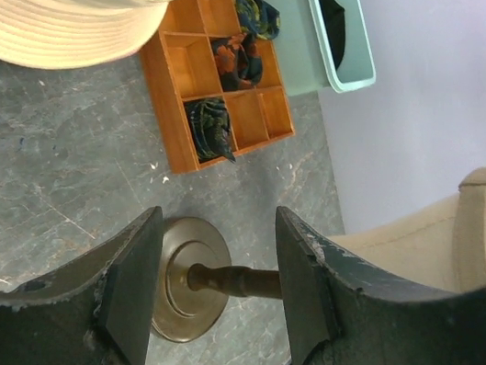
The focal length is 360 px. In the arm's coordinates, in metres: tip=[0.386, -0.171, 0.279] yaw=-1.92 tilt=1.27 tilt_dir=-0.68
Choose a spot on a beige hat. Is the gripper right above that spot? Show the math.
Beige hat: pixel (43, 1)
Spot straight below the gripper: (10, 238)
Gap right in the image ~ -0.040 m, ignoring height (the point only appears right of the landing spot because of the viewpoint)
Gap up in the image ~ 0.155 m
Image right, in the arm's axes = (cos(yaw), sin(yaw)) = (cos(-1.92), sin(-1.92)) = (-0.342, -0.940)
Image up, in the arm's axes = (-sin(yaw), cos(yaw)) = (0.940, -0.342)
Move = gap right * image right + gap up * image up = -0.040 * (-0.342, -0.940) + 0.155 * (0.940, -0.342) = (0.159, -0.015) m
New position = tip + move = (0.386, -0.171) + (0.159, -0.015) = (0.545, -0.186) m
Length of the move = sqrt(0.159**2 + (-0.015)**2) = 0.160 m
Lined up (within 0.02 m)? 0.160 >= 0.02, so no
